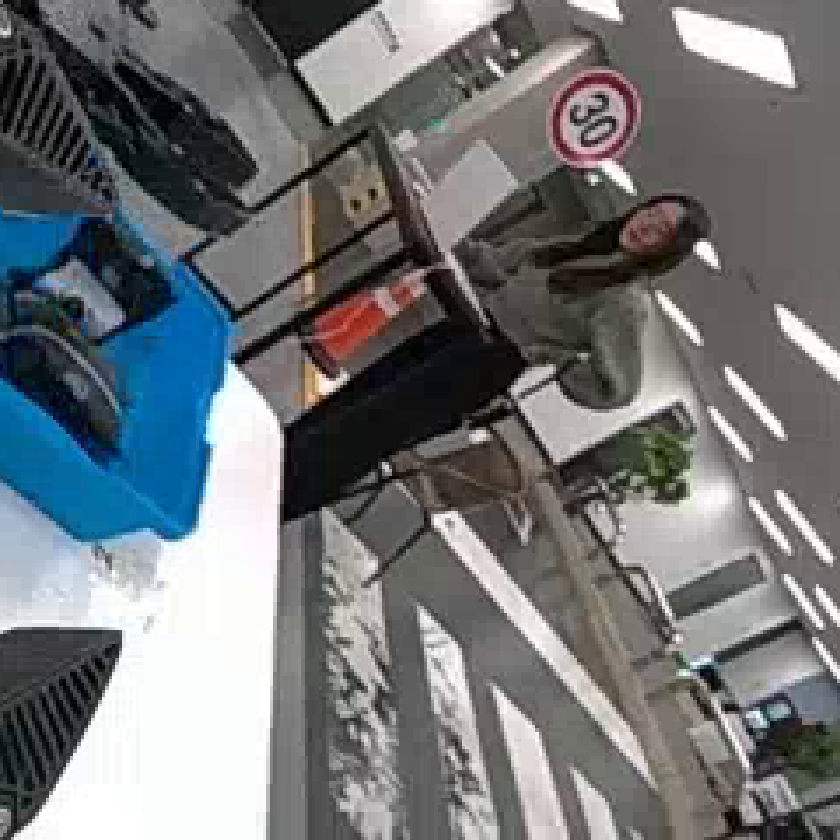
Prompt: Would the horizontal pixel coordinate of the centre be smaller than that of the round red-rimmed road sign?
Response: yes

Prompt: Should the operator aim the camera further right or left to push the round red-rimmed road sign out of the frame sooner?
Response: left

